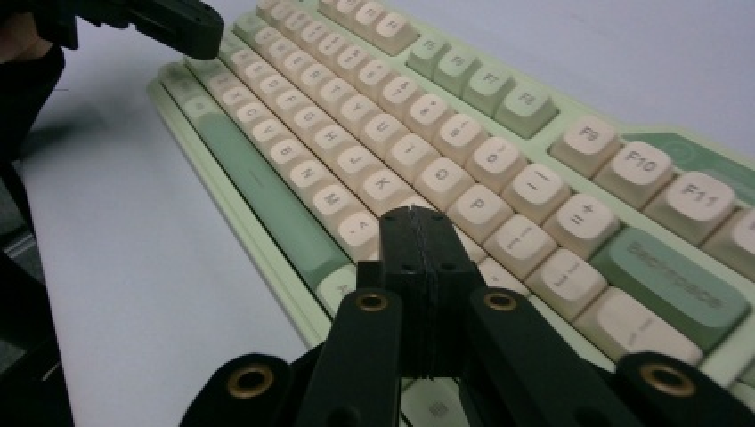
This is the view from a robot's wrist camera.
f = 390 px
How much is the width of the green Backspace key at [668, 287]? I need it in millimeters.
18
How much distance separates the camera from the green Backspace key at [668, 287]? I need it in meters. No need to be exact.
0.11
